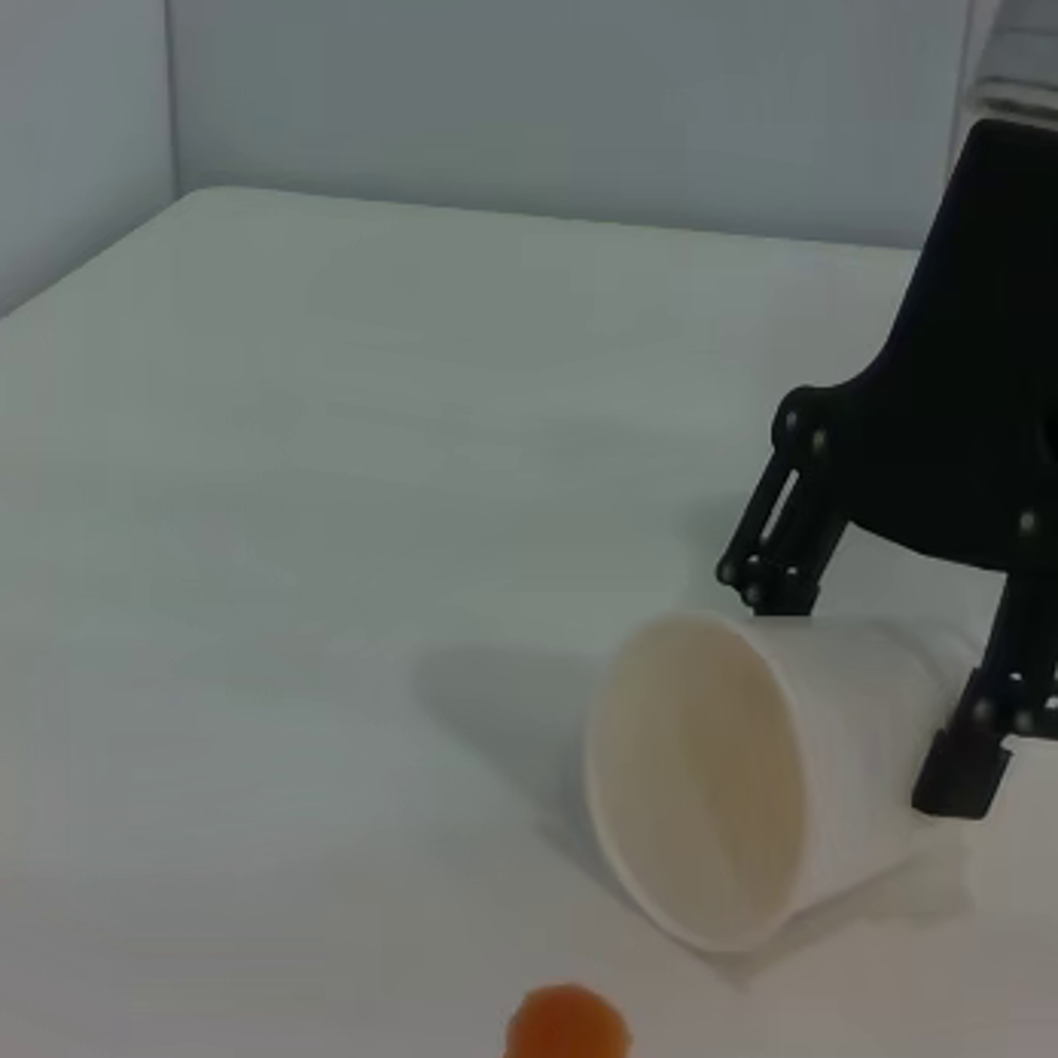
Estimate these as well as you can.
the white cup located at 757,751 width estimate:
7.1 centimeters
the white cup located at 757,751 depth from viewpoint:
40.2 centimeters
